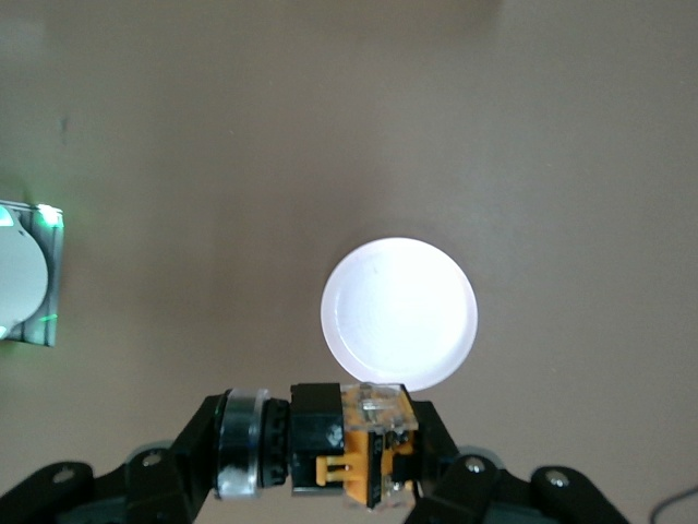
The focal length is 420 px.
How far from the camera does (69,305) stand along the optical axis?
587 millimetres

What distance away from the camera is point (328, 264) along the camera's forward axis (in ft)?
1.742

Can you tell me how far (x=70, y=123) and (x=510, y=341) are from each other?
0.644 m

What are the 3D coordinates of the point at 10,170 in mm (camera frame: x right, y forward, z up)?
(-479, 586, 130)

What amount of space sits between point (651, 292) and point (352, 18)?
1.564ft

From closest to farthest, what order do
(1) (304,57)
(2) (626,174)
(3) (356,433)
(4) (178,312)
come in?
(3) (356,433) < (2) (626,174) < (1) (304,57) < (4) (178,312)

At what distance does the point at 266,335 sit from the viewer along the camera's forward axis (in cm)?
54.8

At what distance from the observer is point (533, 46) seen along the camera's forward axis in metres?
0.481

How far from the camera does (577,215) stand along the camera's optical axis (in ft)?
1.594

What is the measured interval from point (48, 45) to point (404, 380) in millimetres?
648

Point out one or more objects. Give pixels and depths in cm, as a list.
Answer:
- empty plate [399,314]: 51.7 cm
- switch [351,443]: 13.2 cm

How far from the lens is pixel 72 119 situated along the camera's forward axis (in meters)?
0.568

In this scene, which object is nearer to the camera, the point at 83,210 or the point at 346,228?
the point at 346,228

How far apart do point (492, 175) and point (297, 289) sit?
0.904 ft

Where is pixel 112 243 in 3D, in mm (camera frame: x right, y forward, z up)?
(-325, 571, 27)

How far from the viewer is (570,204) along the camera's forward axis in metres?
0.486

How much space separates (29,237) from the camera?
582 mm

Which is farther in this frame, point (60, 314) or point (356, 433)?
point (60, 314)
